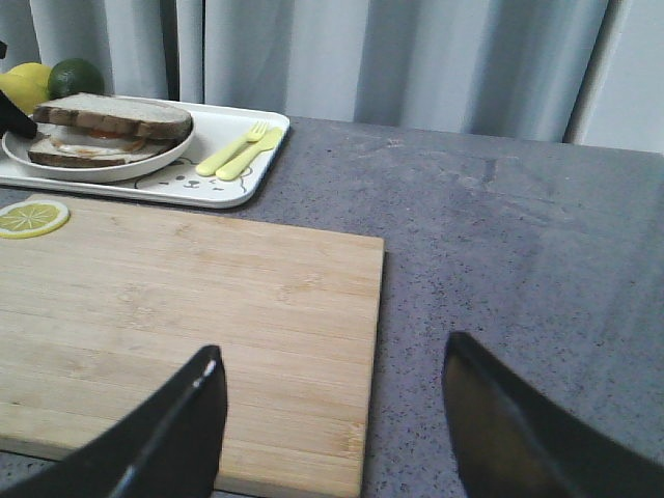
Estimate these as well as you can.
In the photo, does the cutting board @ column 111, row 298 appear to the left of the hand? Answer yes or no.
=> yes
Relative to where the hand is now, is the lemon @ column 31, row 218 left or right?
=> left
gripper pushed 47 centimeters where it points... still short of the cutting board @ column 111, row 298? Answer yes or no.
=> no
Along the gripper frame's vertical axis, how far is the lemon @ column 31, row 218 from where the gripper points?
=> The up/down offset of the lemon @ column 31, row 218 from the tool axis, in the tool frame, is 6.6 centimeters down.
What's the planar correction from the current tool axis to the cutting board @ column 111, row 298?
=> It's 15.6 centimeters to the left and 9.4 centimeters down in the gripper's frame.
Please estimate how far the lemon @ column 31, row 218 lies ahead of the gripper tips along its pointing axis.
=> That'd be 31.0 centimeters.
